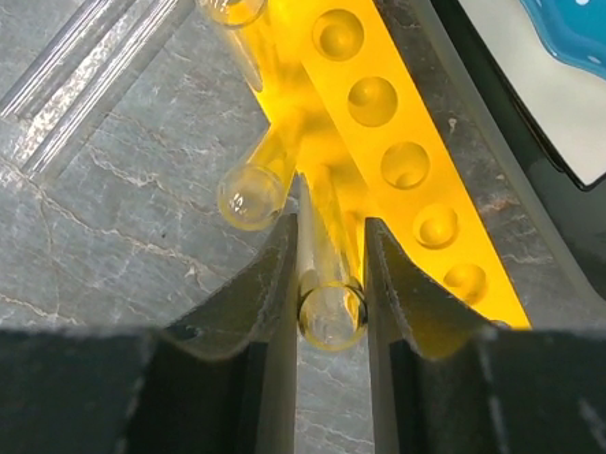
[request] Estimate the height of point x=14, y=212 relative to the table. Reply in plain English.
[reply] Relative to the table, the height of point x=14, y=212 is 0mm.
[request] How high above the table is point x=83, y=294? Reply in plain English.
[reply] Point x=83, y=294 is 0mm above the table.
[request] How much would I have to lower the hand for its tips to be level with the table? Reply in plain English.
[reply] To bring its tips level with the table, the hand must descend 179mm.
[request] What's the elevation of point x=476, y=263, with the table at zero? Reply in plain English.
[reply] Point x=476, y=263 is 91mm above the table.
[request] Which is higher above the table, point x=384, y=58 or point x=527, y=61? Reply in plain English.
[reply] Of point x=384, y=58 and point x=527, y=61, point x=384, y=58 is higher.
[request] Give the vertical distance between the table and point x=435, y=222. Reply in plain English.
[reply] Point x=435, y=222 is 90mm above the table.
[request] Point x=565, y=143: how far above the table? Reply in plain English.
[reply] Measured up from the table, point x=565, y=143 is at 41mm.
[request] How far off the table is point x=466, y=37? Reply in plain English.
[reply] Relative to the table, the height of point x=466, y=37 is 26mm.
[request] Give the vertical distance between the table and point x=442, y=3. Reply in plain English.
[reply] Relative to the table, the height of point x=442, y=3 is 29mm.
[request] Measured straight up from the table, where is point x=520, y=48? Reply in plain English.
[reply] Point x=520, y=48 is 36mm above the table.
